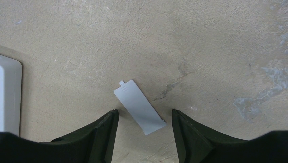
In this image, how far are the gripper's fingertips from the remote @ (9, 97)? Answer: From the end effector fingertips to the remote @ (9, 97) it is 5.2 in.
